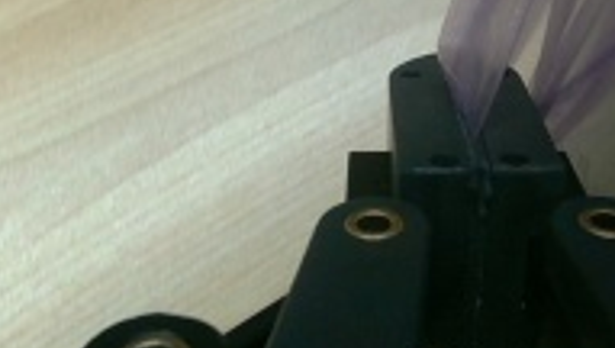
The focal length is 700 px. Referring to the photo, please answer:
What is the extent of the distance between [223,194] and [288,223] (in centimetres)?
1.6

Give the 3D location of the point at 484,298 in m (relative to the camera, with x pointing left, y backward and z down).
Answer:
(-0.022, -0.086, 0.015)

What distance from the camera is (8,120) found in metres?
0.17

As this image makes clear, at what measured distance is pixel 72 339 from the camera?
0.15m

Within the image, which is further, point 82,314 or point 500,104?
point 82,314

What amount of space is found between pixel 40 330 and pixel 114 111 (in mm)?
49

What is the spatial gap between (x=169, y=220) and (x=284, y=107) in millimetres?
36

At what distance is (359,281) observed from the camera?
6.8cm

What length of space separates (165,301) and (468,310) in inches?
3.26

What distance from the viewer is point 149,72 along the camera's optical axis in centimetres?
16.9

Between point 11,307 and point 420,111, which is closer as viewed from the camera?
point 420,111

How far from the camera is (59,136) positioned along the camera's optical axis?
0.536 feet

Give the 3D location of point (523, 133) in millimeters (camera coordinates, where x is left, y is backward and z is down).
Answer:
(-28, -89, -5)

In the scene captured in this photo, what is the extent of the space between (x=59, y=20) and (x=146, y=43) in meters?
0.02

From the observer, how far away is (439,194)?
8.5 cm

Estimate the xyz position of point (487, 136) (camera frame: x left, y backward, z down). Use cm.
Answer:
(-2.4, -9.0, -0.5)

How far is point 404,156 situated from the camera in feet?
0.28

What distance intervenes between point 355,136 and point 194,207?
0.129ft

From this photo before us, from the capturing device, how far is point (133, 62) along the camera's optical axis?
0.17 metres

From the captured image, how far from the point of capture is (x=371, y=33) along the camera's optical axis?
6.79 inches

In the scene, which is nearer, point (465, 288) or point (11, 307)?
point (465, 288)
